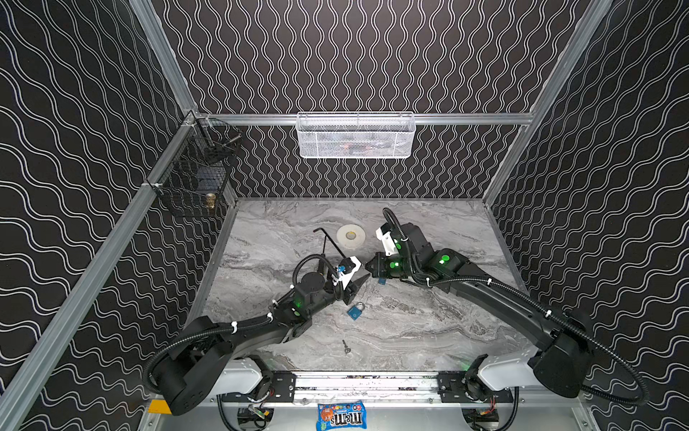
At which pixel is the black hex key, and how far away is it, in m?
(320, 228), 1.117 m
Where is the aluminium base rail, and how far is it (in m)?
(312, 388), 0.770 m
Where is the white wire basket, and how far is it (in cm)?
(369, 136), 61.7 cm
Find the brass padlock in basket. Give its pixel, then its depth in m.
(210, 197), 0.823 m
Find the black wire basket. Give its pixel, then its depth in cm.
(193, 182), 95.2 cm
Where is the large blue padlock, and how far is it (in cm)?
(356, 311), 88.9 cm
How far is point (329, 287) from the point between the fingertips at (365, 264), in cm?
13.4
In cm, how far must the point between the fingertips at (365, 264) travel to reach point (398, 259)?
14.4
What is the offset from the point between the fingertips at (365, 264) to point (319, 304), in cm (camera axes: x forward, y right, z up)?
-9.5, -12.3, -8.9
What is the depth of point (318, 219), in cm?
114.6
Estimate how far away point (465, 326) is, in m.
0.871
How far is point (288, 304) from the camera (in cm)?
67.5
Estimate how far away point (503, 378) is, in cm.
58.0
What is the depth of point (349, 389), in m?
0.766
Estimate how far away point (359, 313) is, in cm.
88.7
